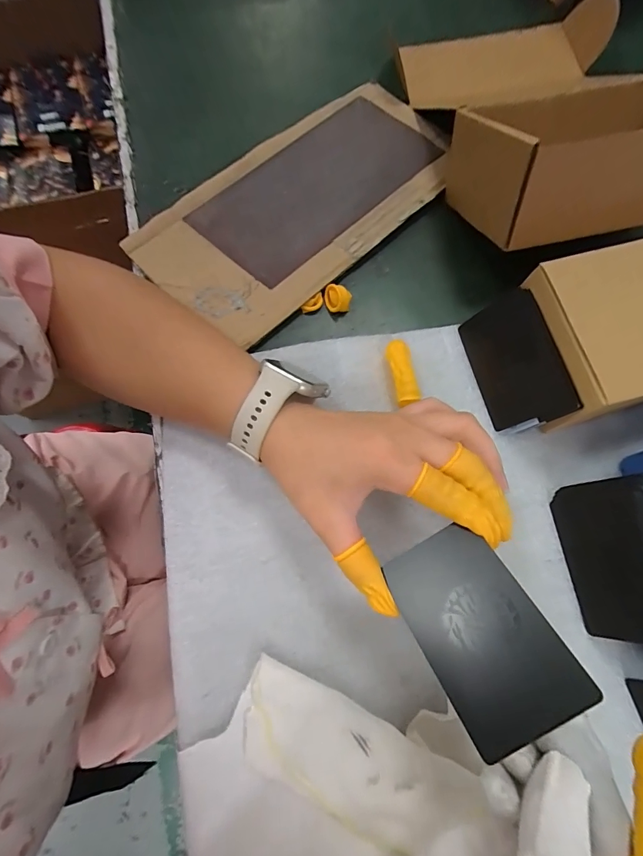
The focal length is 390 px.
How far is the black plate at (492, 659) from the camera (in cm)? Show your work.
Opposite edges: (430, 537), (547, 734)
Actual size ≈ 10.4 cm
Apparent size = √((547 − 430)² + (734 − 537)²) = 229 px
Depth = focal length × actual size ÷ apparent size = 390 × 10.4 ÷ 229 = 17.7 cm
